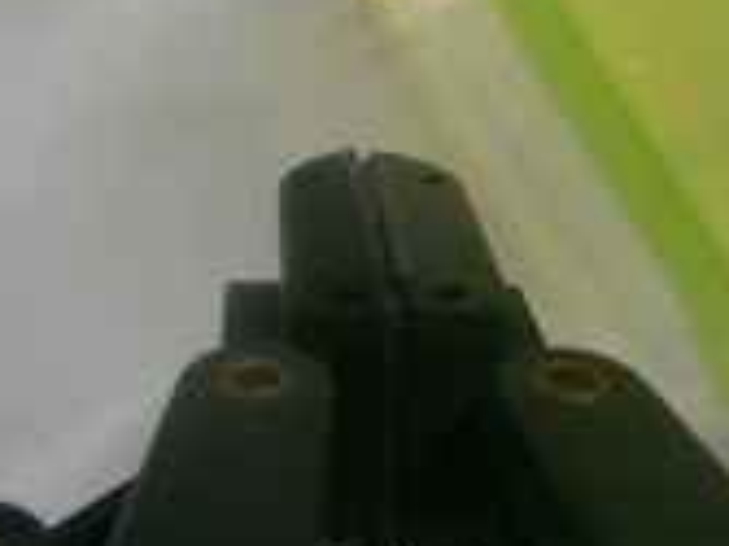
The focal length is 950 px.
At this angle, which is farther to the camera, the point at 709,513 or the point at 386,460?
the point at 386,460

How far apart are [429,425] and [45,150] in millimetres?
72

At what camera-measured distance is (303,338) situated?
8.4cm

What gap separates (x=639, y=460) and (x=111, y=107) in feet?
0.300

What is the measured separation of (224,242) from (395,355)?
54 millimetres

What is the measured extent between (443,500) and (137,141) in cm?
7.1

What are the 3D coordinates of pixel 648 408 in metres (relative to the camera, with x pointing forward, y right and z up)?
(0.075, 0.022, -0.010)

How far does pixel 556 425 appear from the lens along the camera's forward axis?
0.235 feet

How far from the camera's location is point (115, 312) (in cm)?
12.5

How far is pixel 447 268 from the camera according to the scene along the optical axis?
0.088 m

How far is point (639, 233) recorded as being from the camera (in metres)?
0.147

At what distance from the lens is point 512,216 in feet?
0.463

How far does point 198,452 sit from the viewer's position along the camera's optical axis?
6.7 cm

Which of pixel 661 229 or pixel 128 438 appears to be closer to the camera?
pixel 128 438

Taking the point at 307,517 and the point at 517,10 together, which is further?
the point at 517,10

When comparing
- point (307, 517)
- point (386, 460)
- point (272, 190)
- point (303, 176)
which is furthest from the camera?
point (272, 190)

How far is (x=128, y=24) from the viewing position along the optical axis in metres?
0.134

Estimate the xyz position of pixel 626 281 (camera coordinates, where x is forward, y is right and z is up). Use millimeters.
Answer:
(145, 39, -1)

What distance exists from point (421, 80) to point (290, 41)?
0.069 feet

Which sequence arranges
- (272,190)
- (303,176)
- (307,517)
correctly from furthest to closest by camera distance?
1. (272,190)
2. (303,176)
3. (307,517)

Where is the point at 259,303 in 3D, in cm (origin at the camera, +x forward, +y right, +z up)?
(9.1, -1.0, -0.3)

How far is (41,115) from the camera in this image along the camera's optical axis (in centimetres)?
12.8

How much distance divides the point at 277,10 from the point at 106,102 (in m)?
0.029
